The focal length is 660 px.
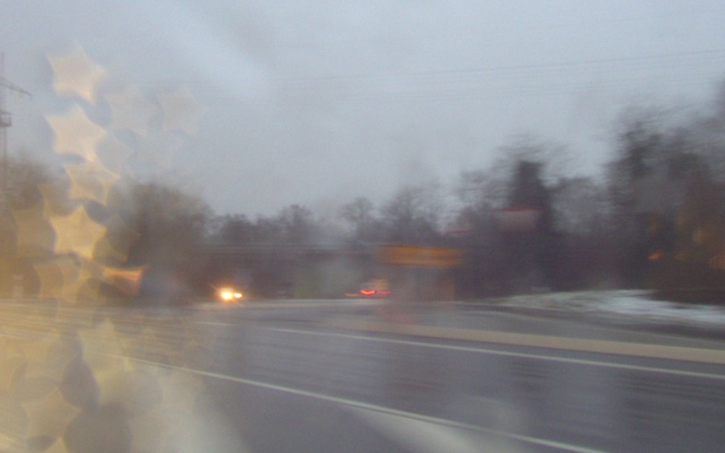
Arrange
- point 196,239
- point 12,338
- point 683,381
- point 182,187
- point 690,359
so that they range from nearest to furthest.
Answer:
point 683,381, point 690,359, point 12,338, point 182,187, point 196,239

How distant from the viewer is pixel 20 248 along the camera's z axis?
44.0 meters

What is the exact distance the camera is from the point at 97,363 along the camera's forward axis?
10815mm

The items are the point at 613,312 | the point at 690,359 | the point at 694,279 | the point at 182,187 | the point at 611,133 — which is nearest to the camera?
the point at 690,359

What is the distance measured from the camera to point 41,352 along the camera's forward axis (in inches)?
487

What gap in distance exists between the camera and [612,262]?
39.0 metres

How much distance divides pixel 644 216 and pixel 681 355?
104 ft

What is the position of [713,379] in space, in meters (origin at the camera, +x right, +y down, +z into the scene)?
(4.81, 2.04, 8.82)

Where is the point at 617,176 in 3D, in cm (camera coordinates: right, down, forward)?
(1565, -298, 3998)

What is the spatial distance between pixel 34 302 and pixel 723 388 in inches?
1389

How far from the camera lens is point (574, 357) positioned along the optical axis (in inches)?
413

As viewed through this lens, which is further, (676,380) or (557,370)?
(557,370)

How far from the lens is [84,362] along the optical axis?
10.7 meters

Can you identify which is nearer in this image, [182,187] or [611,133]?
[611,133]

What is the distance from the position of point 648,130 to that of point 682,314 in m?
16.2

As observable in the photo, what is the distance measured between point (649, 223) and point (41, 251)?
3881cm

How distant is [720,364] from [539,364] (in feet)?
8.67

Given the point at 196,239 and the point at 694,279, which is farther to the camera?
the point at 196,239

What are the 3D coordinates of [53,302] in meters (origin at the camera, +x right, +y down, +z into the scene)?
(-16.45, 3.95, 35.41)

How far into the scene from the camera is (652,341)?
382 inches

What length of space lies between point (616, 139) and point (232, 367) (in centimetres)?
2766

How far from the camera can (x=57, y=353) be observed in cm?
1223

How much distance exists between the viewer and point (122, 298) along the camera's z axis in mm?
36782
